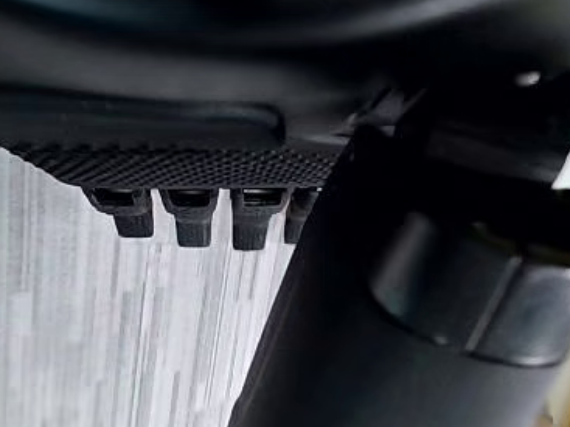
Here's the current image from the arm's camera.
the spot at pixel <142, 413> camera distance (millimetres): 1054
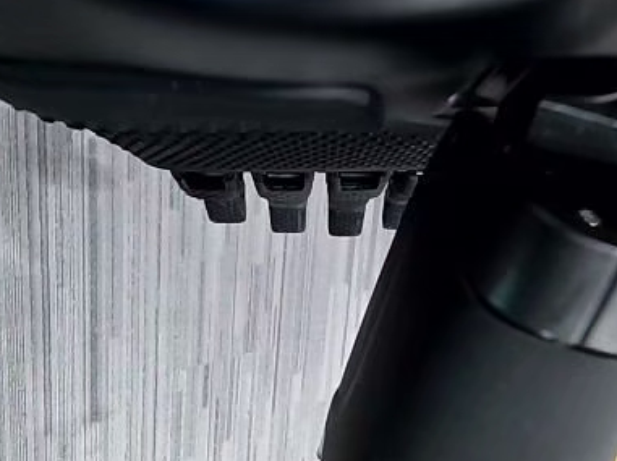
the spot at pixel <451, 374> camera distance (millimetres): 56
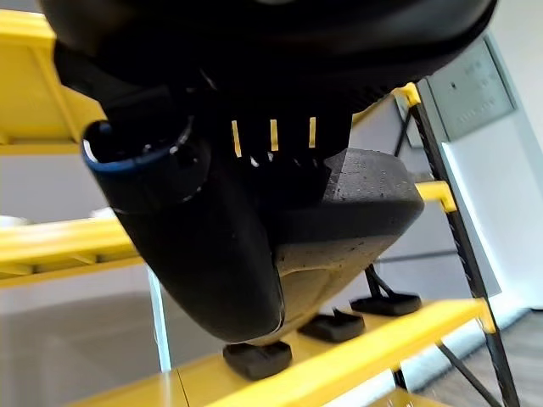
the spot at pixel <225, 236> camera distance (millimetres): 67
